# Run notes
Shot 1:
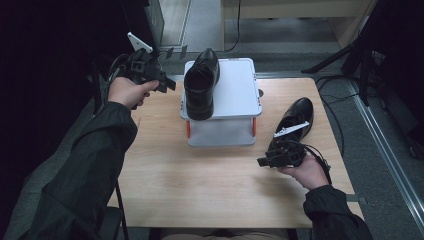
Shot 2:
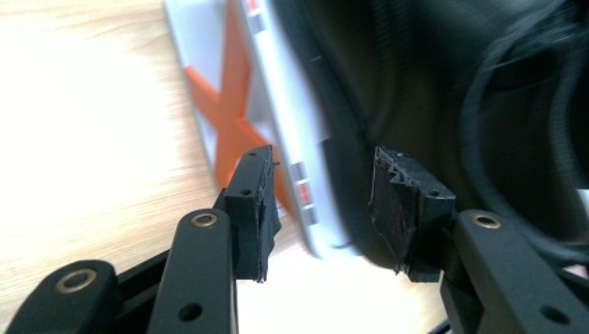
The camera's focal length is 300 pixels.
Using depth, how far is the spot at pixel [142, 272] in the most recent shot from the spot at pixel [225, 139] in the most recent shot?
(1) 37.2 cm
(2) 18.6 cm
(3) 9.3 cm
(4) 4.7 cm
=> 2
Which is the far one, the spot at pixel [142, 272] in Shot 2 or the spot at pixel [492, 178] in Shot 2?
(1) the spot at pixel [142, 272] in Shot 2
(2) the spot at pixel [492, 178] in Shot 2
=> 2
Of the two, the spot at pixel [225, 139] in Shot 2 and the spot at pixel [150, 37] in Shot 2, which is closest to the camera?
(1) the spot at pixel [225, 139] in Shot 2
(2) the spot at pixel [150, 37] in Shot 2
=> 1
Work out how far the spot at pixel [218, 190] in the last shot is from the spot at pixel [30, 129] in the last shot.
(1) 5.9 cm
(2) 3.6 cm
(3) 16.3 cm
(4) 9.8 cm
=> 3
